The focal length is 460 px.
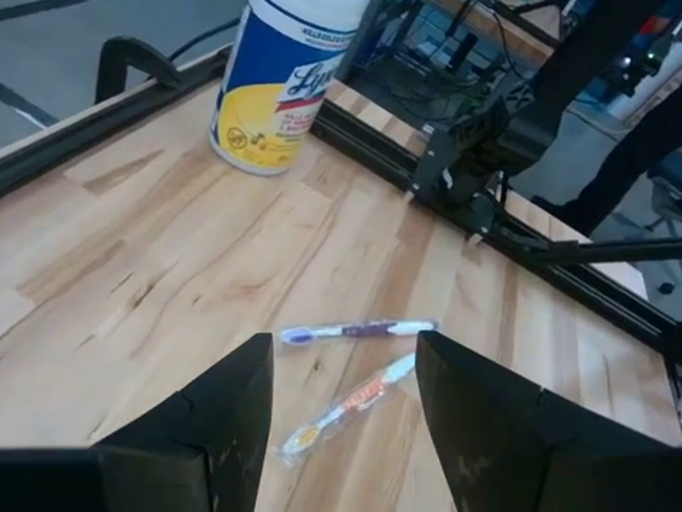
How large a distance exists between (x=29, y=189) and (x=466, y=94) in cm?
296.4

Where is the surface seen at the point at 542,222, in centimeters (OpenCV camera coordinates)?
(31.8, -5.3, 75.4)

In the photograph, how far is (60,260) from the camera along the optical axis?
35.0 cm

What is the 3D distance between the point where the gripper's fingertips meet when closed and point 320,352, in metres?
0.30

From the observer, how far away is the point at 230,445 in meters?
0.06

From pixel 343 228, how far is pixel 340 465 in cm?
26.5

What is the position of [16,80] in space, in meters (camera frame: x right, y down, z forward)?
(-1.225, -0.663, 1.640)

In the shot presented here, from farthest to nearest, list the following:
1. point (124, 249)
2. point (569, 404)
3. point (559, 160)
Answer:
point (559, 160) → point (124, 249) → point (569, 404)

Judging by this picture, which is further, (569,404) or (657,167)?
(657,167)

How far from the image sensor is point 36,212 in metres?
0.37

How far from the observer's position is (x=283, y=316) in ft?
1.36

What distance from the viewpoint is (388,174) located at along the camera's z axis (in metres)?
0.63

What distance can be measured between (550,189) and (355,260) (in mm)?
2712

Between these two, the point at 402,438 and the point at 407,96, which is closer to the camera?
the point at 402,438

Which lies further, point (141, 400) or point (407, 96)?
point (407, 96)

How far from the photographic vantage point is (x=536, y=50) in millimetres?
1581

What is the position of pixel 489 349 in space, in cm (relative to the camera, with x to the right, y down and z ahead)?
(16.0, 10.1, 51.0)

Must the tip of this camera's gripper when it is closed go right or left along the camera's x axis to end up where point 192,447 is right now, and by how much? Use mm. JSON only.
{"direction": "left", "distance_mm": 21}

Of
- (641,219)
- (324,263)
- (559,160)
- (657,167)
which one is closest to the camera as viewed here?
(324,263)

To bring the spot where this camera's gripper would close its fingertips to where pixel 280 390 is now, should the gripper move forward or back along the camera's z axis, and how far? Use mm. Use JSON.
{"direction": "forward", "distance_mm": 256}

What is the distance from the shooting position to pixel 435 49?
3.15 metres

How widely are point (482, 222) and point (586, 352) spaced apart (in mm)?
203

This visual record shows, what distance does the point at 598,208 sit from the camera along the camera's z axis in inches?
98.42

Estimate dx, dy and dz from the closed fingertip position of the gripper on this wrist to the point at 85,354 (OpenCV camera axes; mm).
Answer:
(-185, 50, 205)

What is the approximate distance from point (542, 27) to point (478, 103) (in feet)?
4.29

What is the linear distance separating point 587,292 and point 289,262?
1.417ft

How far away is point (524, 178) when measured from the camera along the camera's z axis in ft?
9.26
